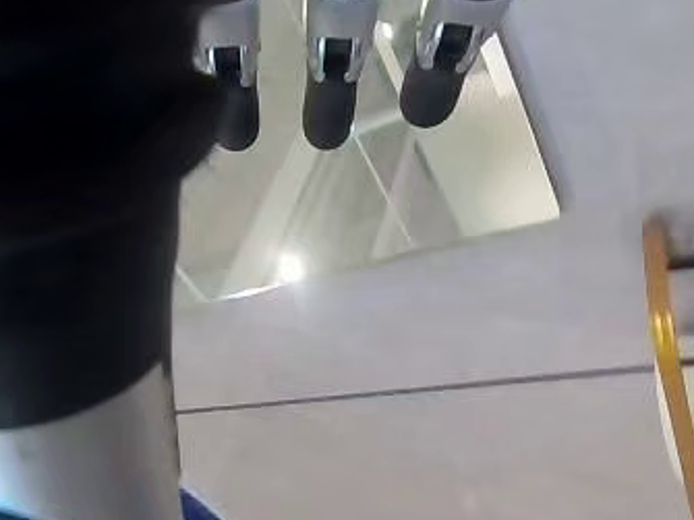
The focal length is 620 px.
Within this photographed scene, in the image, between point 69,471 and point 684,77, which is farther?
point 684,77

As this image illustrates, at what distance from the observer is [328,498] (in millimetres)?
949

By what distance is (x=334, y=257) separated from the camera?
604 millimetres

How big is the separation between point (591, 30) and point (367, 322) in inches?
13.01

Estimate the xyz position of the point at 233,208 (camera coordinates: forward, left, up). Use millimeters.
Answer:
(581, 107, 50)

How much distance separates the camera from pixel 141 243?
64 millimetres

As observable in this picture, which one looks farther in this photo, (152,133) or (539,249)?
(539,249)

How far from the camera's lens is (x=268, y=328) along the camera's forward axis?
0.696 meters

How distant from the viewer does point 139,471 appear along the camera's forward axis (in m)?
0.075

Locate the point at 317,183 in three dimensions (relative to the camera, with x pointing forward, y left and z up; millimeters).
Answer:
(544, 27, 66)

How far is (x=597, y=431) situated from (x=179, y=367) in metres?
0.486

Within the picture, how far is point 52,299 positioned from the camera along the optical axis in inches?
2.33

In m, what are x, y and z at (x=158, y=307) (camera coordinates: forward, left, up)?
(0.071, 0.022, -0.005)

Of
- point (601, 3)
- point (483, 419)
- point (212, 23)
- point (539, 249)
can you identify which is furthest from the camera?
point (483, 419)

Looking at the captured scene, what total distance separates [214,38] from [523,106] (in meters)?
0.386

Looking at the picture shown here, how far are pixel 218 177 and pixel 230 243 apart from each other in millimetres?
81

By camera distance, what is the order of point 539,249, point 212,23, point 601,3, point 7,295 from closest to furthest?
point 7,295 < point 212,23 < point 601,3 < point 539,249

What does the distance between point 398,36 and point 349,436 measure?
1.736 feet

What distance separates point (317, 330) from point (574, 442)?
1.026ft

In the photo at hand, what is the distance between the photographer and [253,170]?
54.6 centimetres

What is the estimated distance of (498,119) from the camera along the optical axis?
1.599ft

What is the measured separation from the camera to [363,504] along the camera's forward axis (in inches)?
37.01
